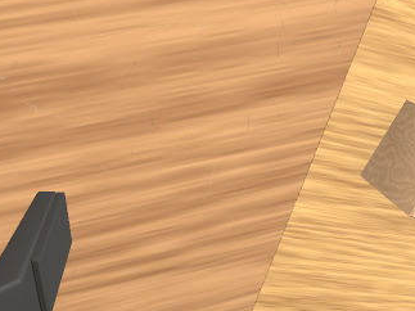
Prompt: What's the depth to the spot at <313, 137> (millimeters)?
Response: 198 millimeters

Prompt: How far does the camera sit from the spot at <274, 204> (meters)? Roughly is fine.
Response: 0.21 meters

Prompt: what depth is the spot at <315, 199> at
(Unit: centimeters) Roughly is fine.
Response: 21 centimeters

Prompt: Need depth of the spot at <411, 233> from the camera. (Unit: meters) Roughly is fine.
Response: 0.24 meters

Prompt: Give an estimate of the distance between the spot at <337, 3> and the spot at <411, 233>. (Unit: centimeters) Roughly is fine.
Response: 13 centimeters

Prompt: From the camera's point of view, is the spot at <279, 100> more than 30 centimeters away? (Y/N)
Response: N

